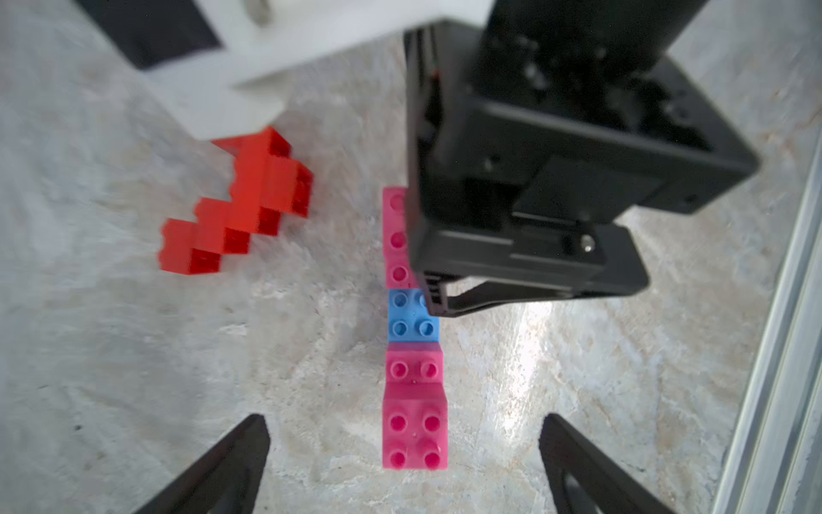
Is the gripper more to the left than the red lego at pixel (181,259) is? True or false?
False.
What's the left-right separation from the fingertips to the pink brick at pixel (415,404)? Give it in meters.
0.005 meters to the right.
Along the direction of approach, how far does the blue brick at pixel (412,327) lie ahead of the tips? Give it in meters.
0.074 meters.
Please tell me the depth of the pink brick at pixel (415,404) as seen from the camera. Give it in meters.
0.137 meters.
Determine the left-right offset of the blue brick at pixel (412,327) from the fingertips. Give it in meters.
0.004 meters to the right.
How much reach is still needed along the approach axis to get level with the red lego at pixel (181,259)? Give it in meters.
0.101 meters.
